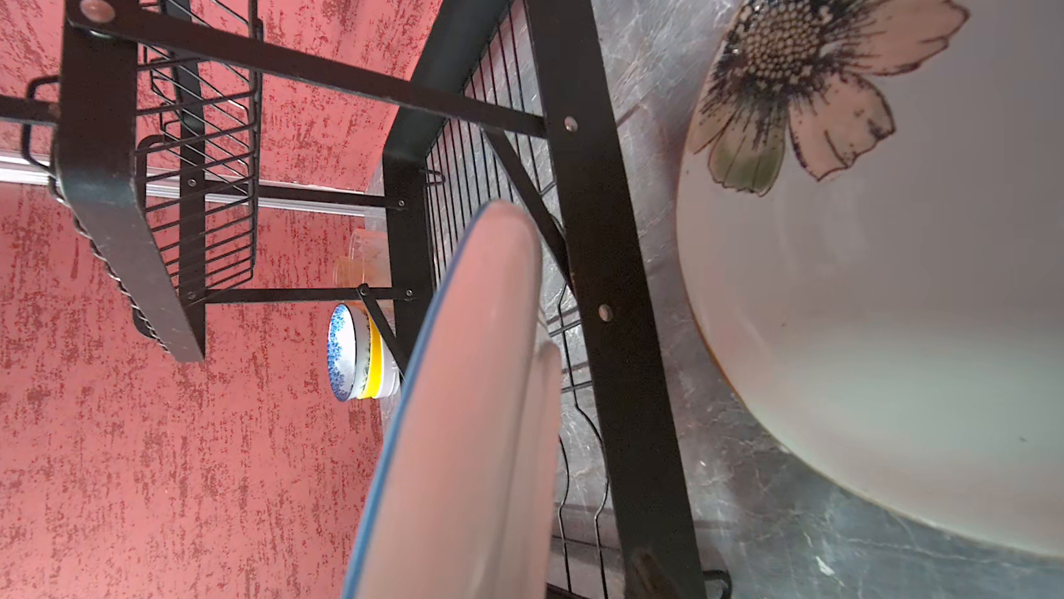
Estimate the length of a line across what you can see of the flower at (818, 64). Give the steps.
Physical span ≈ 6.6 cm
Edge pixels: (738, 12), (890, 112)
Span in pixels = √((890 − 738)² + (112 − 12)²) = 182 px
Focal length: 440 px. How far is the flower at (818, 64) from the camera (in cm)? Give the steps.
Distance from the camera = focal length × physical span ÷ span in pixels = 440 × 6.6 ÷ 182 = 16.0 cm
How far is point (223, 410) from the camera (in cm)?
73.3
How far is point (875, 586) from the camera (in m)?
0.166
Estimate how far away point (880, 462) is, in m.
0.141
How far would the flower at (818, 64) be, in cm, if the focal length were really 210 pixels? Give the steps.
Distance from the camera = focal length × physical span ÷ span in pixels = 210 × 6.6 ÷ 182 = 7.6 cm
